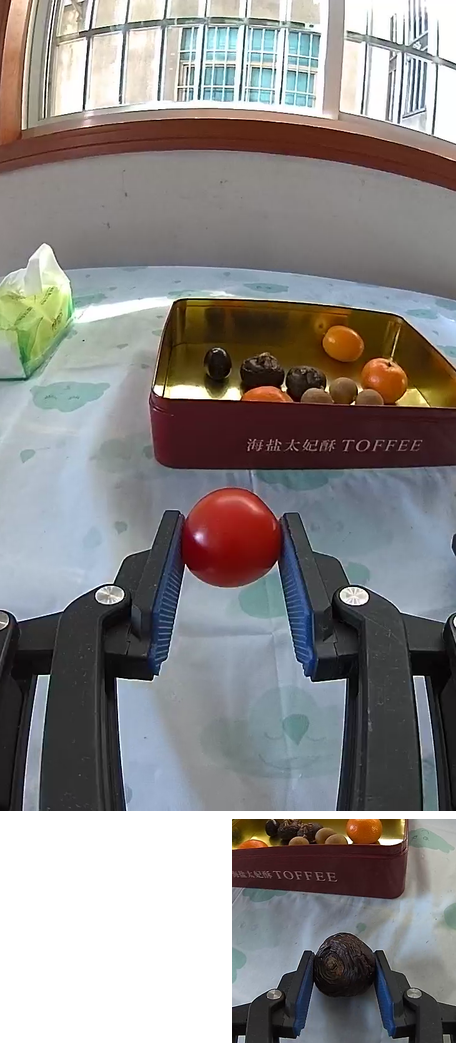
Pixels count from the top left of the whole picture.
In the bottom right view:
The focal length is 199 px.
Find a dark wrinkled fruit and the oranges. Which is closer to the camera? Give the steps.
Dark wrinkled fruit: pixel (344, 965), depth ≈ 10.4 cm
Oranges: pixel (364, 828), depth ≈ 19.9 cm
Comparison: 10.4 < 19.9
Closer: dark wrinkled fruit
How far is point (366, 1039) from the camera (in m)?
0.095
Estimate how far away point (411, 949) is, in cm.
12.9
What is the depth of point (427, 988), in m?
0.110
